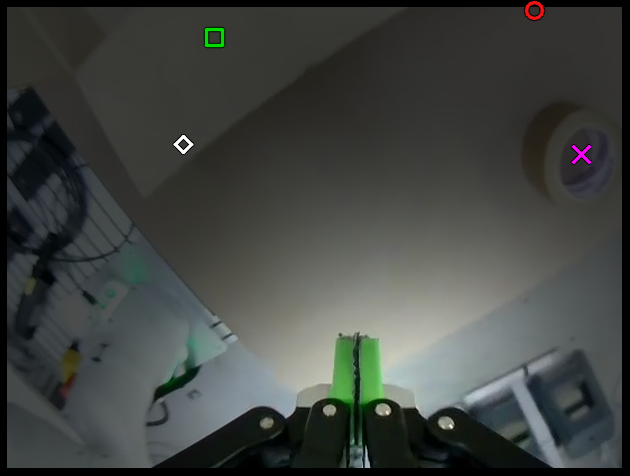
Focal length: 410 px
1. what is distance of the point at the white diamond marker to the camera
About 27.0 cm from the camera.
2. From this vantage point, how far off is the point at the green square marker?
Roughly 23.8 cm from the viewpoint.
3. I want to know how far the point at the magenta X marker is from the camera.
About 38.1 cm.
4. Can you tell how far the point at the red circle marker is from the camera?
32.1 cm or so.
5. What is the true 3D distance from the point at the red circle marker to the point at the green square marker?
It comes to 31.1 cm.
